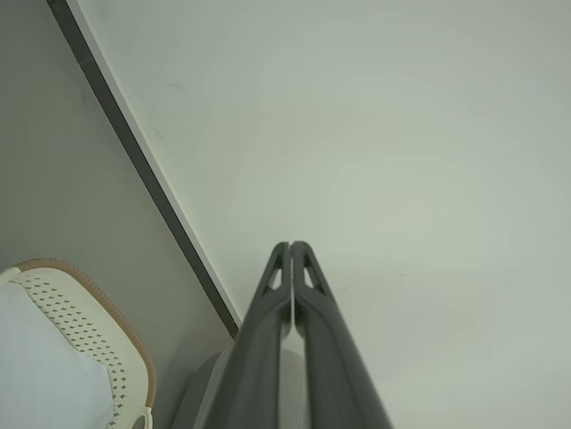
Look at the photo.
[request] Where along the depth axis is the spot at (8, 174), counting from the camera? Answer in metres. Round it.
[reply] Seen from the camera, the spot at (8, 174) lies at a depth of 0.45 meters.
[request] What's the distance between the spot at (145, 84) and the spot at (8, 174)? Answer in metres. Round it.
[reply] distance from the spot at (145, 84) to the spot at (8, 174) is roughly 0.31 meters
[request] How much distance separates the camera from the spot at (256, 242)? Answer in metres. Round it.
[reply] The distance from the camera to the spot at (256, 242) is 0.79 meters.
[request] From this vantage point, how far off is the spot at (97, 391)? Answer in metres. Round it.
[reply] Seen from the camera, the spot at (97, 391) lies at a depth of 0.44 meters.
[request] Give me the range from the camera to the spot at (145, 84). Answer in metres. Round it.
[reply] The spot at (145, 84) lies at roughly 0.63 meters from the camera.
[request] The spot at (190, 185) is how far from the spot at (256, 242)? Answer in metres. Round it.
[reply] The straight-line distance between the spot at (256, 242) and the spot at (190, 185) is 0.23 meters.
